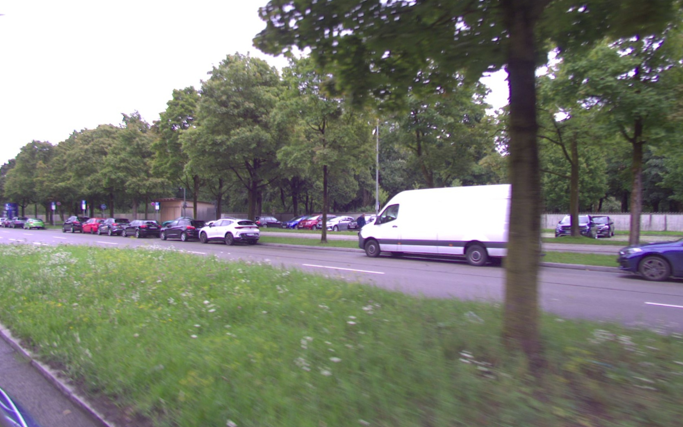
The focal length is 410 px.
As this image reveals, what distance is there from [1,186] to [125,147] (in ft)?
157

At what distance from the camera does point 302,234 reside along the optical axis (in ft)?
114

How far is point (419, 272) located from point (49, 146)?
2650 inches

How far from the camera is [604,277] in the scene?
12216mm

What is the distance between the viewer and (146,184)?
37.8 meters

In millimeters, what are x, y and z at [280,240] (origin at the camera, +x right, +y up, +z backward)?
(-4417, -1870, -29466)

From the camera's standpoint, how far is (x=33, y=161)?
5927 cm

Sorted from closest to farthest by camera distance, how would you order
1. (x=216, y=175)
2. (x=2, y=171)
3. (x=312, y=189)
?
(x=216, y=175) < (x=312, y=189) < (x=2, y=171)

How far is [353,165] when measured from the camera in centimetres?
2006

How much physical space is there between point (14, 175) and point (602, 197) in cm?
7530

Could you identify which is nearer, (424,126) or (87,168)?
(424,126)

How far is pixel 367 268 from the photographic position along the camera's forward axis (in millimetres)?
13351

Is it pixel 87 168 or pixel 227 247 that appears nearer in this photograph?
pixel 227 247

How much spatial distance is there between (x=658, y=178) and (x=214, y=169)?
47673mm

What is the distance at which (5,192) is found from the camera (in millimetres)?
65941

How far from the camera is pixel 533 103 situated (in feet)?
10.6

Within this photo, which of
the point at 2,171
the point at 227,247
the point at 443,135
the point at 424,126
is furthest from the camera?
the point at 2,171

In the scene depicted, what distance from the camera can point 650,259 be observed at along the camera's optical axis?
10745mm

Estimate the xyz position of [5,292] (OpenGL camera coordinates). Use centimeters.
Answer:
(-524, -119, -637)

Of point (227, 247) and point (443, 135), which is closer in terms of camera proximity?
point (443, 135)

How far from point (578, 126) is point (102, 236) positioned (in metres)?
36.2

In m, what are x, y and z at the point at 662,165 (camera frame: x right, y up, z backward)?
(34.59, 5.04, -44.12)

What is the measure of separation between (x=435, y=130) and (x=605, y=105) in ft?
19.8
